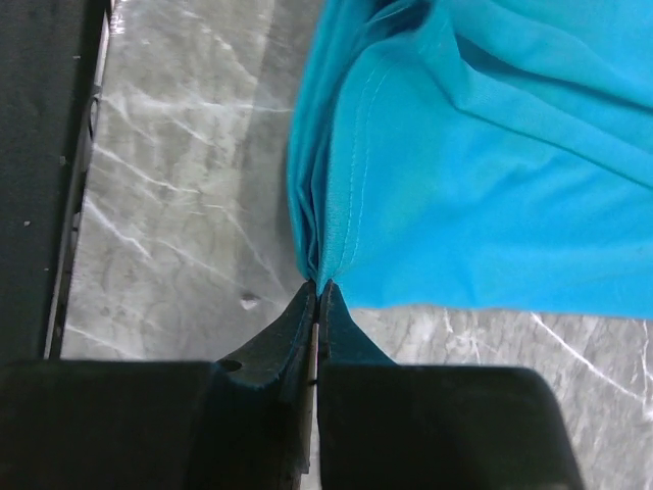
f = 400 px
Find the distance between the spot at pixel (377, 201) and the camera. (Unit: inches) 7.5 inches
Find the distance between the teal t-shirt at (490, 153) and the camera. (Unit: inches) 8.0 inches
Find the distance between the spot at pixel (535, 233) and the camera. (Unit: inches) 8.9 inches
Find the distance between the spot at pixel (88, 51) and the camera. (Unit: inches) 5.5 inches
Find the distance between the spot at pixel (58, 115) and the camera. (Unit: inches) 5.6 inches
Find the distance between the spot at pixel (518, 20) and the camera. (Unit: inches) 7.2 inches
